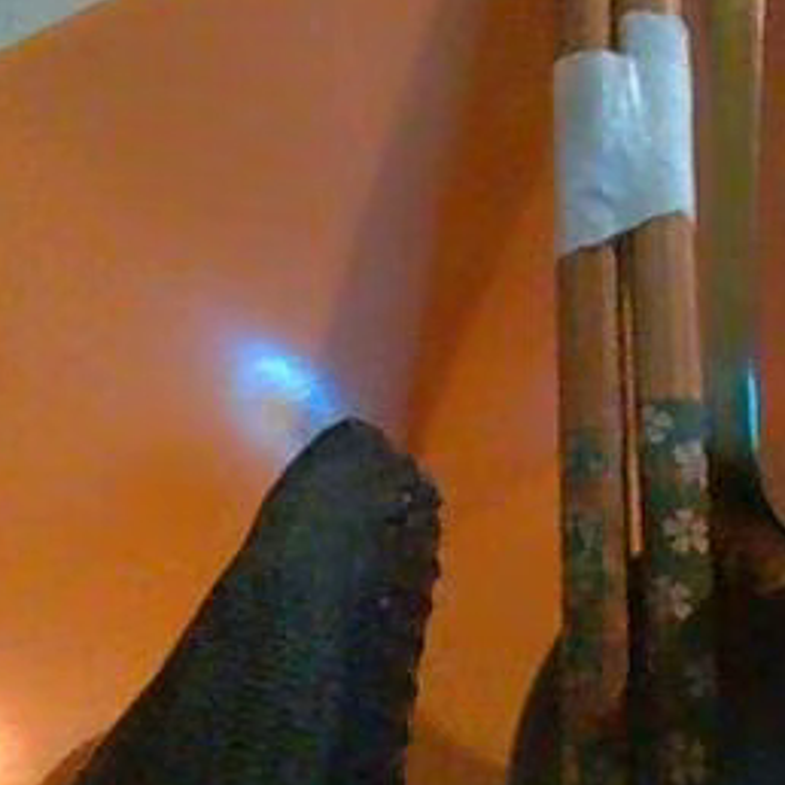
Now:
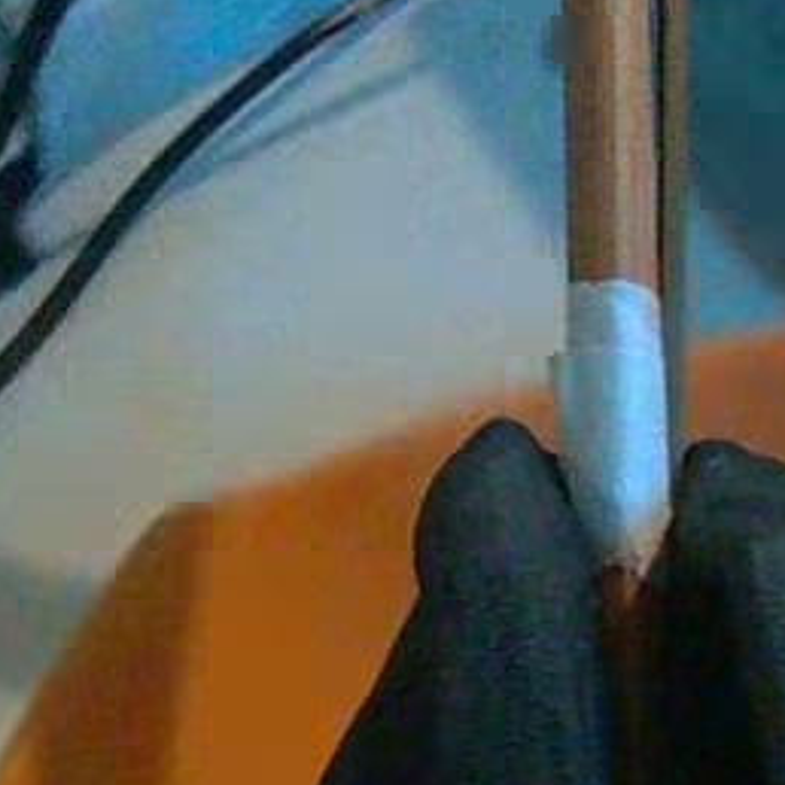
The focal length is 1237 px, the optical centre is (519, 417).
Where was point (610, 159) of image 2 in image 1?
moved
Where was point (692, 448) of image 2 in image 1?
on the gripper
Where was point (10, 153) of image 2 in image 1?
out of view
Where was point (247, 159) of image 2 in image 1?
out of view
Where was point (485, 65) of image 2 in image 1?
out of view
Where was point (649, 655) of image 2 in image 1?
on the gripper
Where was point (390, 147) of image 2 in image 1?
out of view
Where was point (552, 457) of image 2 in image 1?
on the gripper
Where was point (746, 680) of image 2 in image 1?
on the gripper
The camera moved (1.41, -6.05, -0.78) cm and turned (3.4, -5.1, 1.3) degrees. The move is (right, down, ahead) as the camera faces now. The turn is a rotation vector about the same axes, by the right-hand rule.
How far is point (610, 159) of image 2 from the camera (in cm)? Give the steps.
In image 1: it moved, so can't triangulate
Estimated depth ~ 9.5 cm
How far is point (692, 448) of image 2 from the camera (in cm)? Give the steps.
In image 1: it moves with the camera, so can't triangulate
Estimated depth ~ 9.7 cm
